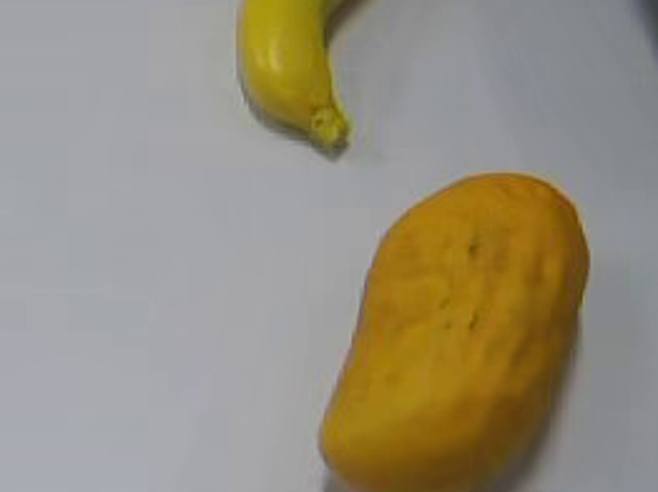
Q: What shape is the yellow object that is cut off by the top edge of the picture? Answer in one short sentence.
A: It is long and curved, narrowing to a stubby tip.
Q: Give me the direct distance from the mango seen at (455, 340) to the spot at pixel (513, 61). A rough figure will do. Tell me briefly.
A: I get 7 inches.
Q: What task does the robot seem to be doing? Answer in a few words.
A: Probably picking up fruit
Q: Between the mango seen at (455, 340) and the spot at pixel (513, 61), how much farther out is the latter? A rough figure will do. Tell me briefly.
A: The spot at pixel (513, 61) sits 6 inches further back.
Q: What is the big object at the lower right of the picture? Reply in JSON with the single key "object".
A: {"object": "mango"}
